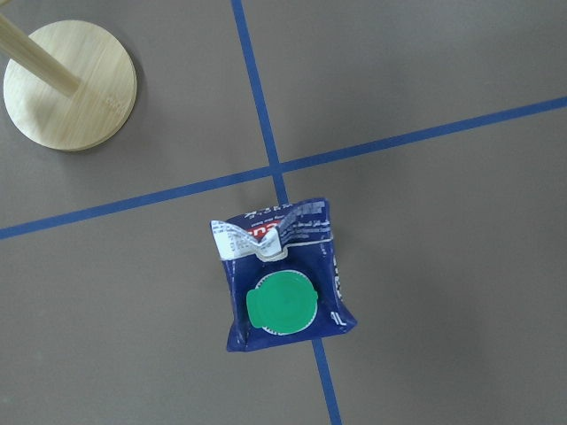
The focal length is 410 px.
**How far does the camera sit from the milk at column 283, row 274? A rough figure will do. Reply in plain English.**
Seen from the camera, the milk at column 283, row 274 lies at a depth of 21 centimetres.

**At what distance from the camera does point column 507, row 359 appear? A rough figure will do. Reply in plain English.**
The range from the camera to point column 507, row 359 is 40 centimetres.

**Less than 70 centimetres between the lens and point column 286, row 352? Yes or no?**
Yes.

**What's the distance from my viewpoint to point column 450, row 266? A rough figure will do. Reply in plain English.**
In camera coordinates, point column 450, row 266 has a depth of 40 centimetres.

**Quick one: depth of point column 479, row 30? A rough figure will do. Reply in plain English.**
Point column 479, row 30 sits 41 centimetres from the camera.

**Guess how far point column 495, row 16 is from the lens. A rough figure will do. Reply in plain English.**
As far as I can tell, point column 495, row 16 is 41 centimetres from the camera.

